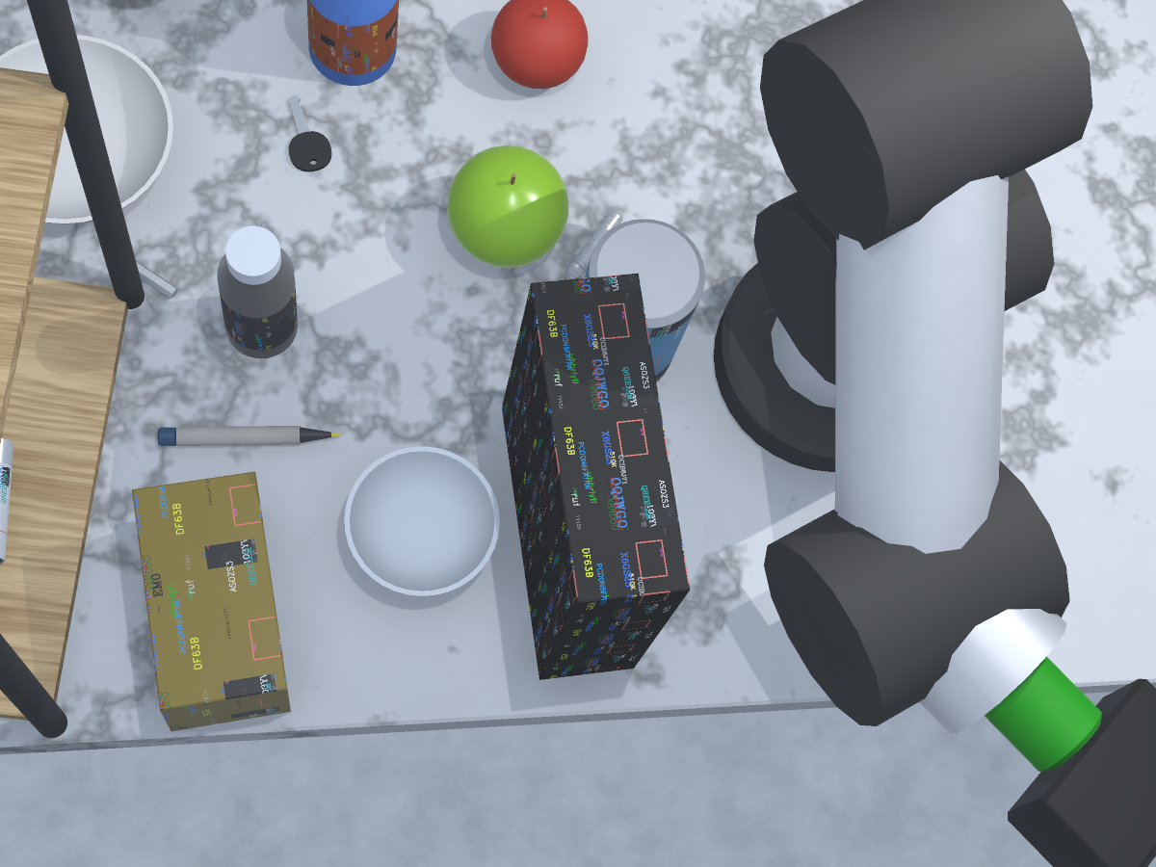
The 3D distance between the box at (591, 477) and the bowl at (422, 521) comes to 215 millimetres.
The 3D distance between the key at (307, 143) and the spot at (50, 561) comes to 307 millimetres.
The 3D distance between the spot at (810, 648) and the spot at (742, 281) comes to 257 millimetres.
The 3D distance between the spot at (447, 38) and the spot at (1140, 846) comes to 653 millimetres.
The 3D distance between the spot at (323, 188) and the spot at (629, 479) comes to 356 millimetres.
Seen from the camera, of the key at (307, 143) and the box at (591, 477) the further one is the key.
Between the bowl at (422, 521) and the spot at (1140, 846), the one more in the foreground is the spot at (1140, 846).
Relative to the camera, the spot at (629, 479) sits at a depth of 977 millimetres.
